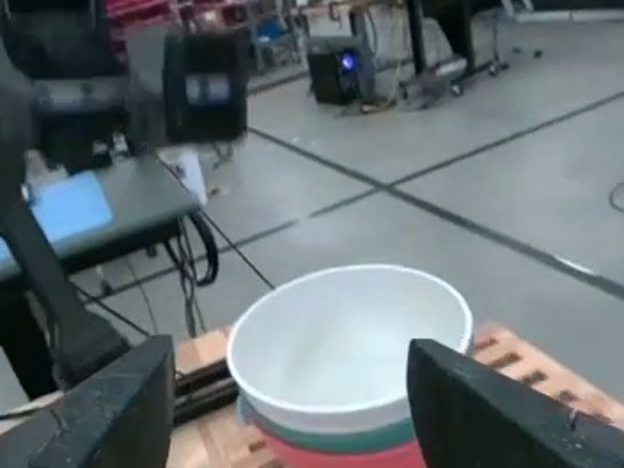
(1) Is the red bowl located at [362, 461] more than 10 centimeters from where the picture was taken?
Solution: yes
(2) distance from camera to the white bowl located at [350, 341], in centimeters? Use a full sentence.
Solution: The distance from the camera to the white bowl located at [350, 341] is 42.6 centimeters.
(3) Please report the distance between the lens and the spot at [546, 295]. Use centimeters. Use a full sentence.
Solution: Along the camera's viewing axis, the spot at [546, 295] is 211.9 centimeters out.
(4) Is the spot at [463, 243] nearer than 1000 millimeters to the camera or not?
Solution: no
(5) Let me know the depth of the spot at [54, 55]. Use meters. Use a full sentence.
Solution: The range from the camera to the spot at [54, 55] is 0.286 meters.
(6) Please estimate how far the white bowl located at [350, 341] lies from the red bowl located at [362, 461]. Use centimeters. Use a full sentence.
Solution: The white bowl located at [350, 341] and the red bowl located at [362, 461] sit about 11.5 centimeters from each other.
